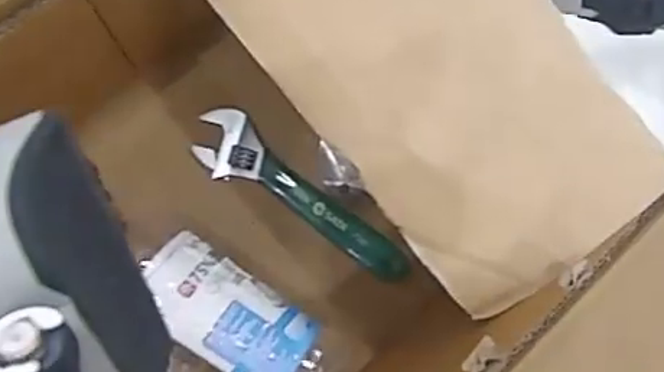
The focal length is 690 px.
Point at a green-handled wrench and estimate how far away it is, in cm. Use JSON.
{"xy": [240, 153], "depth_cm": 42.1}
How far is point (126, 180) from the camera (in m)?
0.413
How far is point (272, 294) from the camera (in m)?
0.406
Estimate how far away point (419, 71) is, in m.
0.324
